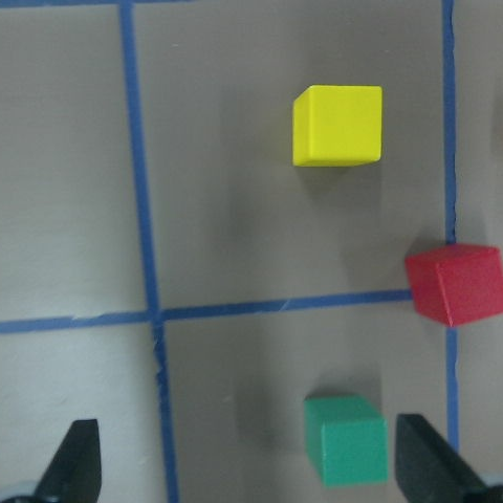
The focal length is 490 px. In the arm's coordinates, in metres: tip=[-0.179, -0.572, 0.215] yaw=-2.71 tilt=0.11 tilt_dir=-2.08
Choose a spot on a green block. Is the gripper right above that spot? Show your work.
Green block: pixel (346, 430)
Where the gripper would land: (200, 312)
Gap right in the picture ~ 0.100 m
Gap up in the picture ~ -0.081 m
Picture right, in the arm's axes = (cos(yaw), sin(yaw)) = (cos(-2.71), sin(-2.71)) = (-0.908, -0.418)
Picture up, in the arm's axes = (-sin(yaw), cos(yaw)) = (0.418, -0.908)
Move = gap right * picture right + gap up * picture up = 0.100 * (-0.908, -0.418) + (-0.081) * (0.418, -0.908) = (-0.125, 0.032) m
Target = tip + move = (-0.179, -0.572) + (-0.125, 0.032) = (-0.304, -0.540) m
Distance to move = sqrt((-0.125)**2 + 0.032**2) = 0.129 m
Lined up (within 0.02 m)? 0.129 >= 0.02, so no
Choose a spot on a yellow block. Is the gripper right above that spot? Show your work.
Yellow block: pixel (336, 117)
Where the gripper would land: (200, 312)
Gap right in the picture ~ 0.091 m
Gap up in the picture ~ 0.139 m
Picture right, in the arm's axes = (cos(yaw), sin(yaw)) = (cos(-2.71), sin(-2.71)) = (-0.908, -0.418)
Picture up, in the arm's axes = (-sin(yaw), cos(yaw)) = (0.418, -0.908)
Move = gap right * picture right + gap up * picture up = 0.091 * (-0.908, -0.418) + 0.139 * (0.418, -0.908) = (-0.025, -0.164) m
Target = tip + move = (-0.179, -0.572) + (-0.025, -0.164) = (-0.204, -0.736) m
Distance to move = sqrt((-0.025)**2 + (-0.164)**2) = 0.166 m
Lined up (within 0.02 m)? 0.166 >= 0.02, so no
